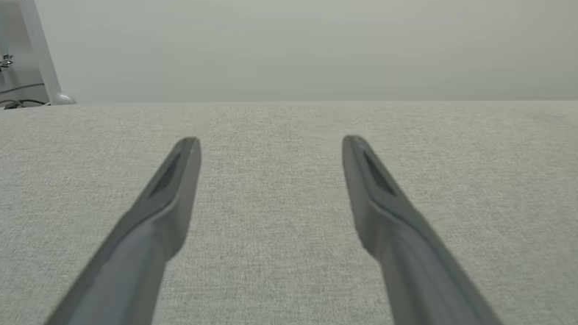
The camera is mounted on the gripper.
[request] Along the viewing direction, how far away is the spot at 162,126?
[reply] 35.2 cm
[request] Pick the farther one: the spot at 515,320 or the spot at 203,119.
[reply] the spot at 203,119
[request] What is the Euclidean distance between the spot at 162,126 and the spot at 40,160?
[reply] 11.2 cm
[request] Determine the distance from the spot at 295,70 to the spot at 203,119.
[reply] 30.2 cm
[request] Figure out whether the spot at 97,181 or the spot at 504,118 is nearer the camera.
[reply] the spot at 97,181
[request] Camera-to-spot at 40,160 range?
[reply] 29.6 cm
